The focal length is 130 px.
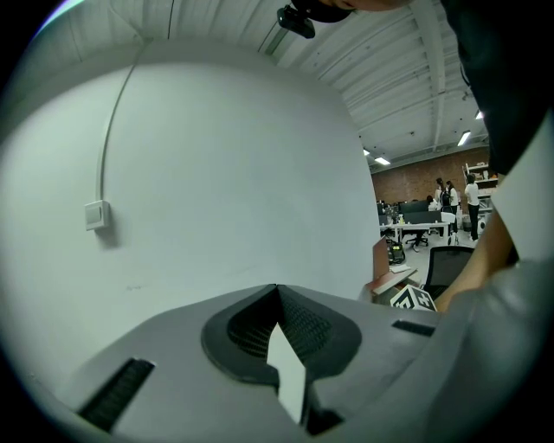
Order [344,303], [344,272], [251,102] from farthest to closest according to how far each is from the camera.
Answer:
[344,272]
[251,102]
[344,303]

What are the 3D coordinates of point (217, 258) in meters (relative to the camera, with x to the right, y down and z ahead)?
(-0.225, 0.140, 0.454)

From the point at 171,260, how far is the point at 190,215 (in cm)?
17.2

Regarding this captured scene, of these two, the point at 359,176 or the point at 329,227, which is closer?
the point at 329,227

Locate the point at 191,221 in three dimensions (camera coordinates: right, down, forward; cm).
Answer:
(-30.6, 0.1, 41.6)

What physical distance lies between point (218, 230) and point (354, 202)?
3.365 feet

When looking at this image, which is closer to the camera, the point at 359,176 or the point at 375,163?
the point at 359,176

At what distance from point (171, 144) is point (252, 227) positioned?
1.542ft

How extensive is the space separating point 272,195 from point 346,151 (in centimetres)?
92.2

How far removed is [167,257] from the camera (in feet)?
1.190

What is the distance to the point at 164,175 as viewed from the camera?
0.368m

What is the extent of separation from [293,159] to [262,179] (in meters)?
0.243

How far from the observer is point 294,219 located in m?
0.650

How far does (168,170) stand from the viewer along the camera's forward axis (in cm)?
37.6

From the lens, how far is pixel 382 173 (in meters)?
4.638

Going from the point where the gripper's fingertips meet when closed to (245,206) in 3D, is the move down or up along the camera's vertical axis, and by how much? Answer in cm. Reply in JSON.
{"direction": "up", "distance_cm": 11.3}

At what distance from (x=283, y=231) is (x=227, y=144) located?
46.9 centimetres

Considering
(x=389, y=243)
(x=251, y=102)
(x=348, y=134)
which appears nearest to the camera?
(x=251, y=102)

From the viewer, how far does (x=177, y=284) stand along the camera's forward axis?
368 mm

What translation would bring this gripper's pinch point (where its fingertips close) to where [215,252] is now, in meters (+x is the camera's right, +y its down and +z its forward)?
(-0.238, 0.063, 0.342)

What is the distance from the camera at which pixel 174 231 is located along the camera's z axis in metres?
0.383

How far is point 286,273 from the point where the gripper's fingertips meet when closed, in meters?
0.532

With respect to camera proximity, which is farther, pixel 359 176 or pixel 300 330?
pixel 359 176

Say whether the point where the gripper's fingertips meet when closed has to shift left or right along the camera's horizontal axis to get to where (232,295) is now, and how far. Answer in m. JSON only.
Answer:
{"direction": "left", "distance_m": 0.041}

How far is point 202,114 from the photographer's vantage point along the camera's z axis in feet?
1.442

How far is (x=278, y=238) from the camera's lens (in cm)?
59.3

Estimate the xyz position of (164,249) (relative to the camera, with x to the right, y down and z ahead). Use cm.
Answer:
(-38.7, 9.9, 36.1)
